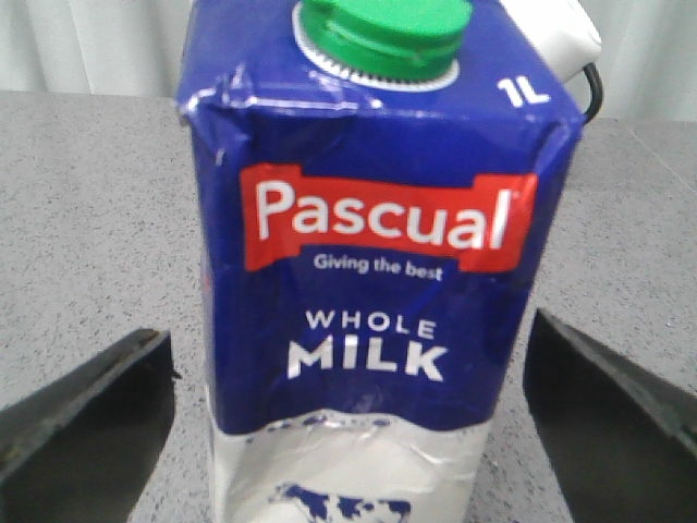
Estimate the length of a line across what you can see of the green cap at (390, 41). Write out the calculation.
Real size ≈ 2.6 cm
Opposite edges: (312, 41), (461, 41)
Size in the image = 461 - 312 = 149 px
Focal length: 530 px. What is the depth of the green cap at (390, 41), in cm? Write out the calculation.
Depth = focal length * real size / size in the image = 530 * 2.6 / 149 = 9.2 cm
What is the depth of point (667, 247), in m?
0.40
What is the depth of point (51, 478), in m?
0.07
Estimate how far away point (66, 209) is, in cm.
39.7
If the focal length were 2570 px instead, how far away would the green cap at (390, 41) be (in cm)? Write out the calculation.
Depth = focal length * real size / size in the image = 2570 * 2.6 / 149 = 44.8 cm
